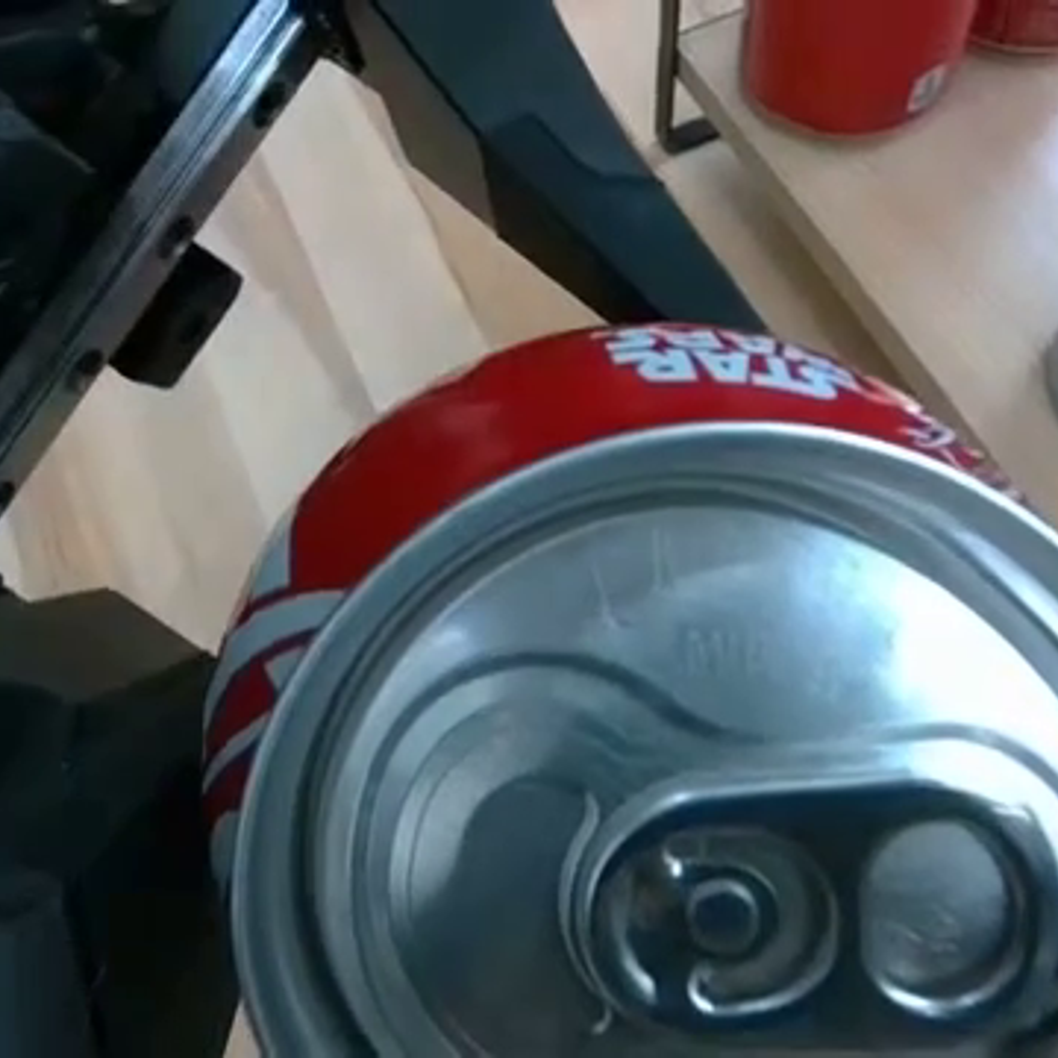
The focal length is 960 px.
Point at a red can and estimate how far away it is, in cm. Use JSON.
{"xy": [847, 60], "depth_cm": 25.1}
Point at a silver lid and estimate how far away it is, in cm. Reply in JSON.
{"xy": [730, 762], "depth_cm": 5.3}
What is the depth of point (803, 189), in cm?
28.9
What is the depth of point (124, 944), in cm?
6.3
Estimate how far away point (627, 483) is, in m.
0.06
